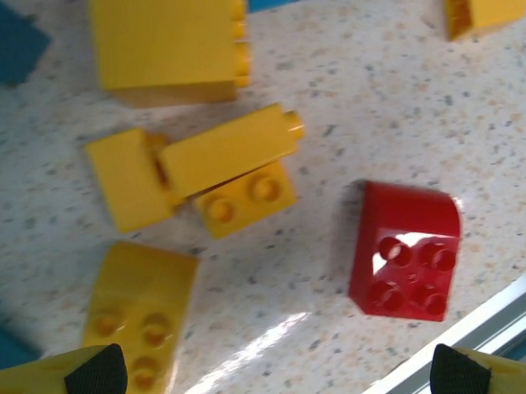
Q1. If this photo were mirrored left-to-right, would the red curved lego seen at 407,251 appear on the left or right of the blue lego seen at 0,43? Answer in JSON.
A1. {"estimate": "left"}

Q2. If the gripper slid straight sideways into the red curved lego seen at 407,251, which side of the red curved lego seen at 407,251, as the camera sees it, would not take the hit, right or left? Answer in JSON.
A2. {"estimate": "right"}

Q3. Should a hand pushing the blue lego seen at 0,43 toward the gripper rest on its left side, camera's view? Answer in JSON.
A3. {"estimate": "yes"}

